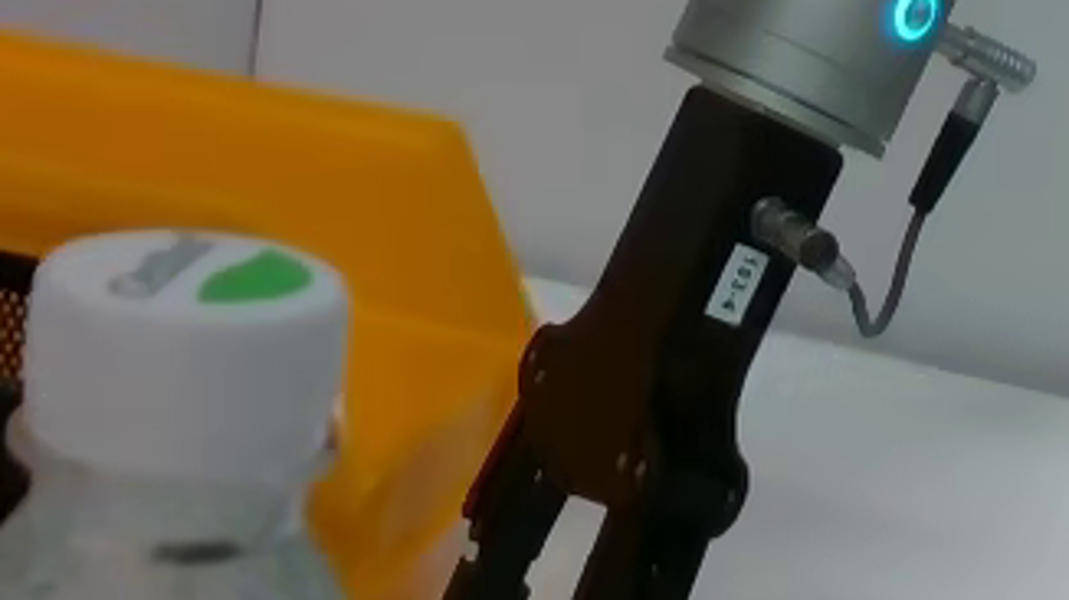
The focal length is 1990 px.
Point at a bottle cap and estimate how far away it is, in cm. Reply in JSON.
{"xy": [185, 349], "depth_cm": 19.1}
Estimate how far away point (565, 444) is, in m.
0.455
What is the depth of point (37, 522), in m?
0.201
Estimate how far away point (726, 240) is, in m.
0.448
